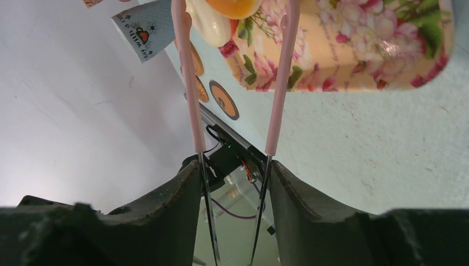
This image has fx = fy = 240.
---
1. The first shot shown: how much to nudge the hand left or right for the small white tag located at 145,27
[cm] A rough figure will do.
left 12 centimetres
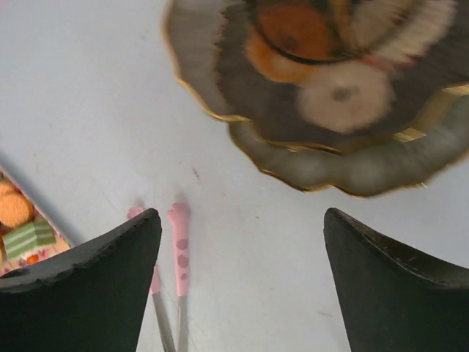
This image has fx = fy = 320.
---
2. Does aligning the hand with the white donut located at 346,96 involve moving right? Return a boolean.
true
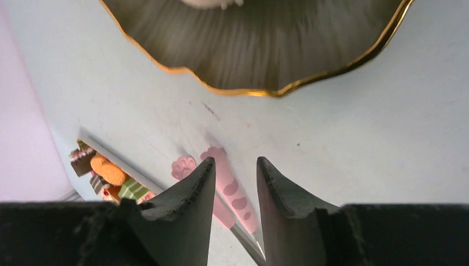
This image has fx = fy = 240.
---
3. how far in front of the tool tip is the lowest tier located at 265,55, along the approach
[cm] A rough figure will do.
about 6 centimetres
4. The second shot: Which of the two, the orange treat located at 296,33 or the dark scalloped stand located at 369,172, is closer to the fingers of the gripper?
the dark scalloped stand
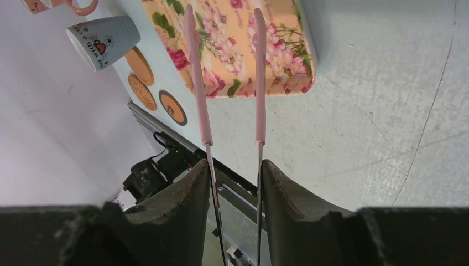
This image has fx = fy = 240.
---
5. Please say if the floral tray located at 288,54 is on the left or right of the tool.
right
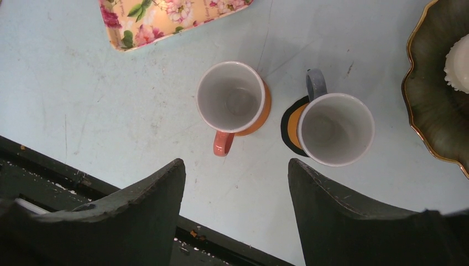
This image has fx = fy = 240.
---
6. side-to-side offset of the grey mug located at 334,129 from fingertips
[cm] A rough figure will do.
right 12 centimetres
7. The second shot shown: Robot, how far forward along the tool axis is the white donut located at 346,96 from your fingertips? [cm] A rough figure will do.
about 13 centimetres
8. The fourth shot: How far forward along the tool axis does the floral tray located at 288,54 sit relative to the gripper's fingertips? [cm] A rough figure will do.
about 9 centimetres
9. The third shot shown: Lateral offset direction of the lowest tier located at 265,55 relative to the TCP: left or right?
right
